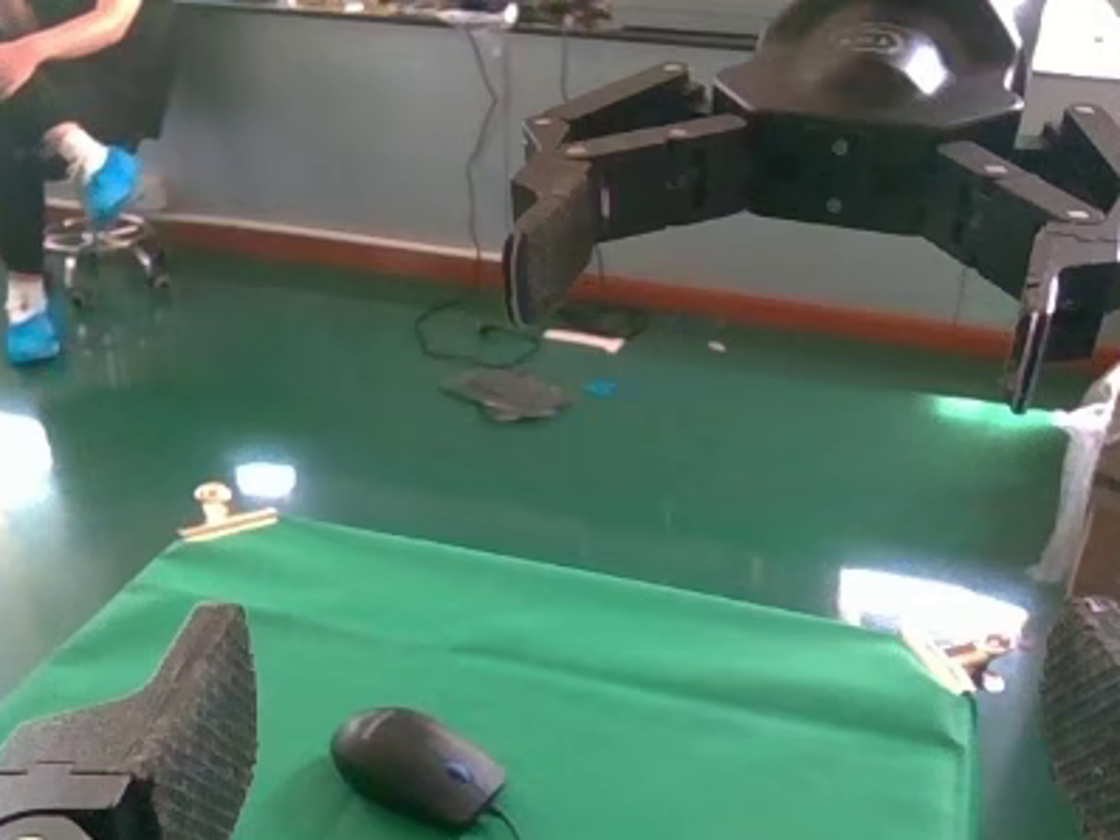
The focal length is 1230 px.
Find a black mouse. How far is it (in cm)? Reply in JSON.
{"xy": [402, 756], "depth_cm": 70.4}
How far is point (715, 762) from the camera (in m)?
0.74
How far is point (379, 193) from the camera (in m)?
3.42
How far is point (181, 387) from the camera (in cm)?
290.2
